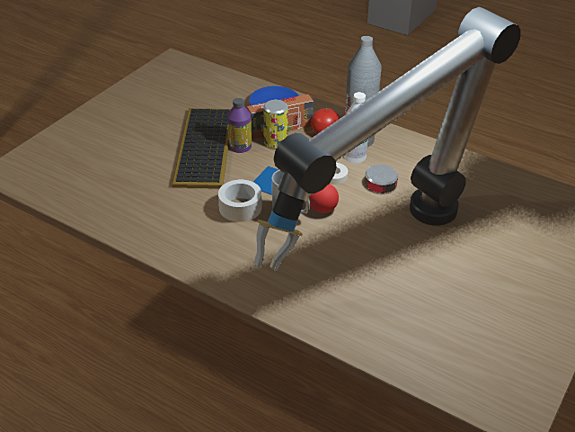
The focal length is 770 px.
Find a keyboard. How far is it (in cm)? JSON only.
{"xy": [203, 149], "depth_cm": 210.9}
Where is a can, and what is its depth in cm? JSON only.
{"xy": [275, 122], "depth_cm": 207.9}
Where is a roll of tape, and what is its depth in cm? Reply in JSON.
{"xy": [240, 208], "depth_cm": 187.8}
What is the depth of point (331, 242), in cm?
185.2
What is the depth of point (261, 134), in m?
2.176
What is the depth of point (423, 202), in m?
1.906
